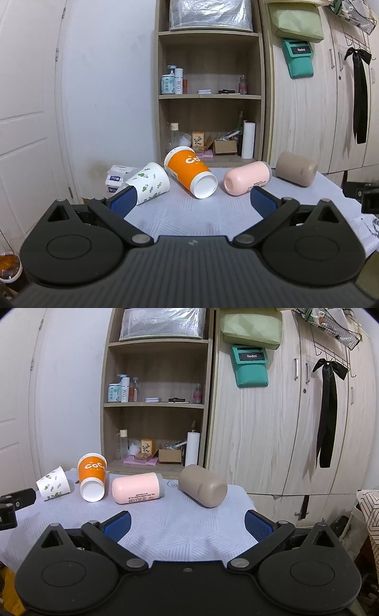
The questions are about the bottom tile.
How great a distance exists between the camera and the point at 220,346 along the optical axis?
55.9cm

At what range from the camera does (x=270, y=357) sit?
1.820 ft

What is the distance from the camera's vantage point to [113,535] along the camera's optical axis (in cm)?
10.3

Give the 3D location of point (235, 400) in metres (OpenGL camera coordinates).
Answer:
(0.190, 0.280, -0.633)

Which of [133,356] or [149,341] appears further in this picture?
[133,356]

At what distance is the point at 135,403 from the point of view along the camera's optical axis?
71.4 cm

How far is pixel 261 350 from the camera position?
0.51m

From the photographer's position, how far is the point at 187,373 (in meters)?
0.90

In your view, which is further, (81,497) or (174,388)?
(174,388)

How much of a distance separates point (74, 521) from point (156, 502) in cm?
19.3

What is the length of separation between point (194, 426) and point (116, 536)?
0.93 m

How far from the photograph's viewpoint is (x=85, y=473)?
14.56 inches

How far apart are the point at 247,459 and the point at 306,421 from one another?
0.34 meters

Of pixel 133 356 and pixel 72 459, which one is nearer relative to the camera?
pixel 133 356

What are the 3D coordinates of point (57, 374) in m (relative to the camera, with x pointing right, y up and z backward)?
(-0.983, 0.742, -0.919)

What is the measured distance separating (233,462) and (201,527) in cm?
45.3

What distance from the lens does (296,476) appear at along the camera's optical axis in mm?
737

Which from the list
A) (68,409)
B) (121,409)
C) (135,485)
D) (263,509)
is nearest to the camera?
(135,485)

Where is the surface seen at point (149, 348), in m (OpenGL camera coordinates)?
(-0.179, 0.602, -0.689)

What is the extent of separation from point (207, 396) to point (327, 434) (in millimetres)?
544

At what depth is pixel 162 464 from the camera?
2.961ft

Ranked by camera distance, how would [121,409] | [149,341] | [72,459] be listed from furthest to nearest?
[72,459]
[121,409]
[149,341]

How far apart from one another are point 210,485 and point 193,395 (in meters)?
0.73
